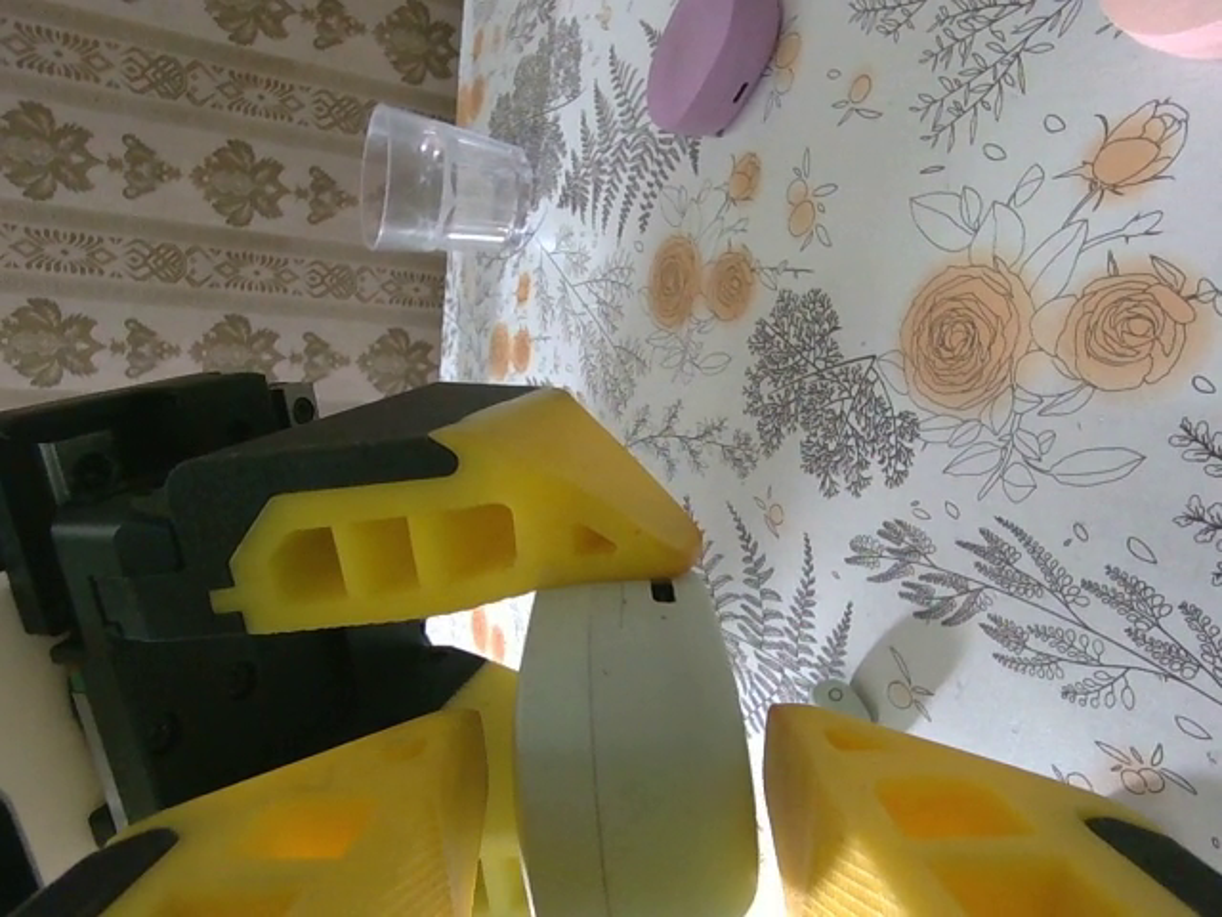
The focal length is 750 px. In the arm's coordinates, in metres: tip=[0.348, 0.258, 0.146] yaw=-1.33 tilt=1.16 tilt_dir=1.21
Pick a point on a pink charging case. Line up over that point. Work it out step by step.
Pink charging case: at (715, 48)
Where the gripper would land: (1174, 650)
Error right in the picture ~ -0.109 m
Error up in the picture ~ 0.193 m
Picture right, in the arm's axes = (cos(yaw), sin(yaw)) = (cos(-1.33), sin(-1.33)) = (0.238, -0.971)
Picture up, in the arm's axes = (-sin(yaw), cos(yaw)) = (0.971, 0.238)
Move = error right * picture right + error up * picture up = -0.109 * (0.238, -0.971) + 0.193 * (0.971, 0.238) = (0.161, 0.152) m
Goal = tip + move = (0.348, 0.258) + (0.161, 0.152) = (0.509, 0.410) m
Length of the move = sqrt(0.161**2 + 0.152**2) = 0.221 m
Lined up already (within 0.02 m)? 0.221 >= 0.02, so no
